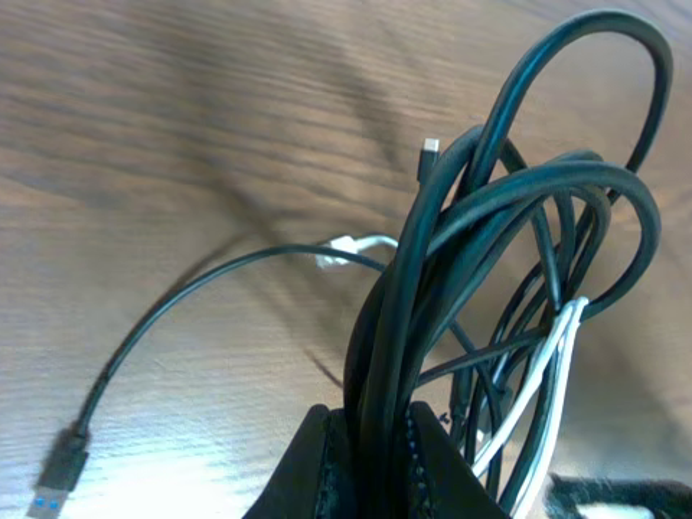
<question>How far does the surface at (276, 156) lie from the point of view of this shot (mm)? Roughly is fine.</question>
<answer>The surface at (276, 156) sits about 292 mm away.</answer>
<question>How far does the surface at (623, 231) lie from the point of view of this shot (mm)? Roughly is fine.</question>
<answer>The surface at (623, 231) sits about 424 mm away.</answer>
<question>How far does the surface at (193, 283) lie from the point of view of this shot (mm)? Roughly is fine.</question>
<answer>The surface at (193, 283) sits about 262 mm away.</answer>
<question>How far does the surface at (172, 169) lie from the point of view of this shot (mm)? Roughly is fine.</question>
<answer>The surface at (172, 169) sits about 266 mm away.</answer>
<question>How far does the surface at (304, 43) lie from the point of view of this shot (mm)? Roughly is fine.</question>
<answer>The surface at (304, 43) sits about 310 mm away.</answer>
<question>How far does the surface at (90, 38) lie from the point of view of this shot (mm)? Roughly is fine.</question>
<answer>The surface at (90, 38) sits about 256 mm away.</answer>
<question>How far is the surface at (46, 183) from where the picture was taken (mm)? Roughly is fine.</question>
<answer>It's about 240 mm away.</answer>
